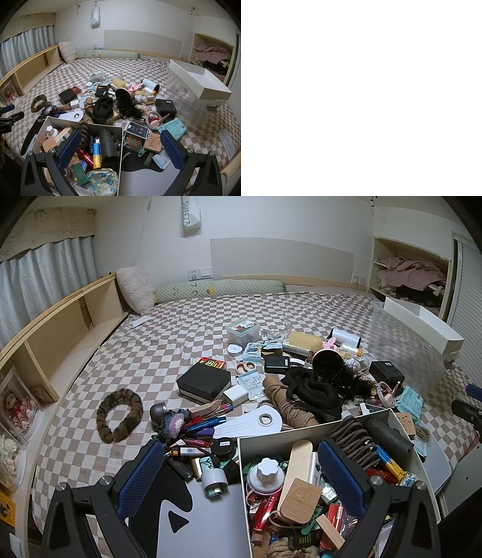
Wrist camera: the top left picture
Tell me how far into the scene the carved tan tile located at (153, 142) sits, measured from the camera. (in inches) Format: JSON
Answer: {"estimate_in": 12.6}
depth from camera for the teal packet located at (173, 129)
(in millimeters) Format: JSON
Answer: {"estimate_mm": 356}
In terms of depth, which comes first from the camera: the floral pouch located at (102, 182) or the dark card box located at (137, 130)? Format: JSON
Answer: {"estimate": "floral pouch"}
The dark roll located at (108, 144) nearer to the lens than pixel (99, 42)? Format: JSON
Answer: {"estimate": true}
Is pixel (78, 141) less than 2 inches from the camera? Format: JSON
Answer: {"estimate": false}
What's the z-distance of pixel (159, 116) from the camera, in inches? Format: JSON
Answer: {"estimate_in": 16.6}
